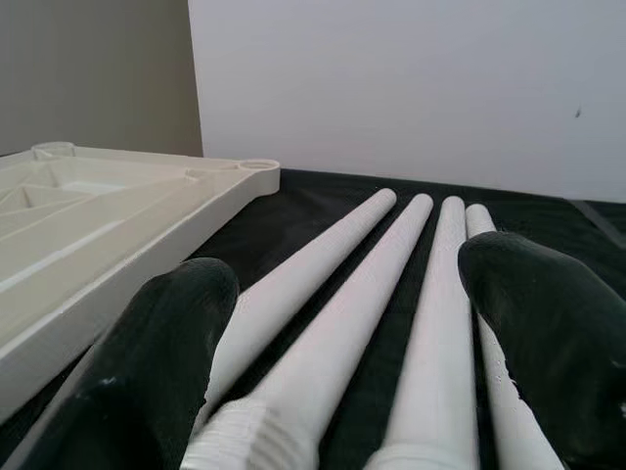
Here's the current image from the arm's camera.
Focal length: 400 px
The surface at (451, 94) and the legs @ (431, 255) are 287 mm apart.
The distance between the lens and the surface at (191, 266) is 85 mm.
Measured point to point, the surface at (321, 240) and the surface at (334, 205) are 136 mm apart.
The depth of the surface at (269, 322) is 200 mm.
